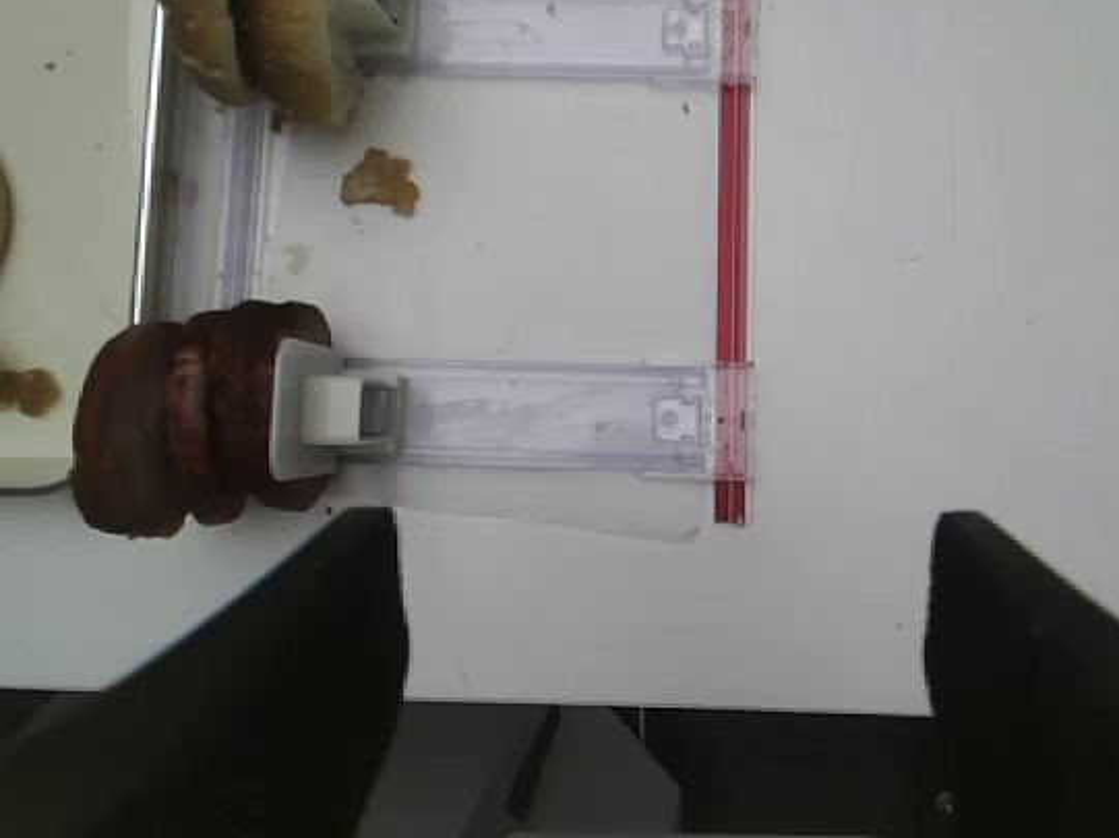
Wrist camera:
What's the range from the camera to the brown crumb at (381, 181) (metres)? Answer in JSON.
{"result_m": 0.341}

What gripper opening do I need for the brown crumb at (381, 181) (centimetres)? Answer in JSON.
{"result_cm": 2.4}

